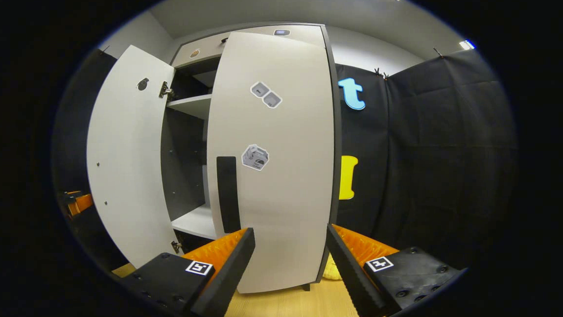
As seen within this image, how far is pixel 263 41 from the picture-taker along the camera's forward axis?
307 mm

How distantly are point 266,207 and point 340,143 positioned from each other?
0.724 feet

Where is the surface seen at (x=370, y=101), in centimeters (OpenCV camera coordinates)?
(62.7, -45.9, 91.4)

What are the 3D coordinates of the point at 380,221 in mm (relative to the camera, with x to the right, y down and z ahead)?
(714, 520, 882)

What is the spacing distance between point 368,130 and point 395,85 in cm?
48.5

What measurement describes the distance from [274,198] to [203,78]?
57.5cm

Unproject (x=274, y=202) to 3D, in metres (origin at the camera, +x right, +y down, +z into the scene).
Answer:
(-0.015, 0.103, 0.314)

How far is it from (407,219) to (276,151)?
96.5cm

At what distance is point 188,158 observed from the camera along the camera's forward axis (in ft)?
1.751

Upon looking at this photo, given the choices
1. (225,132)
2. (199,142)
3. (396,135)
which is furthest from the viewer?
(396,135)

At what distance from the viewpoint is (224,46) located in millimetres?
331

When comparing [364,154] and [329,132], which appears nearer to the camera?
[329,132]

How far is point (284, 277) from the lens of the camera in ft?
1.092

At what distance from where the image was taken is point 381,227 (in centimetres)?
86.1

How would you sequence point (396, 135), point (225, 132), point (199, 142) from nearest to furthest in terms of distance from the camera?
1. point (225, 132)
2. point (199, 142)
3. point (396, 135)

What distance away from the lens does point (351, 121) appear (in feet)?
2.957

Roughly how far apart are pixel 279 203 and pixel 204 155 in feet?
1.618

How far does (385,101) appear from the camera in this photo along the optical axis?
91.9cm

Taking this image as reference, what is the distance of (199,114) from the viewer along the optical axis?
54.1 cm

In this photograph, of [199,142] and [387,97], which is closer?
[199,142]

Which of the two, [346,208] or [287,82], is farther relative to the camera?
[346,208]

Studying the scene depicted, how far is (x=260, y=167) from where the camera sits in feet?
1.016

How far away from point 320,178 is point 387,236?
98.5 cm
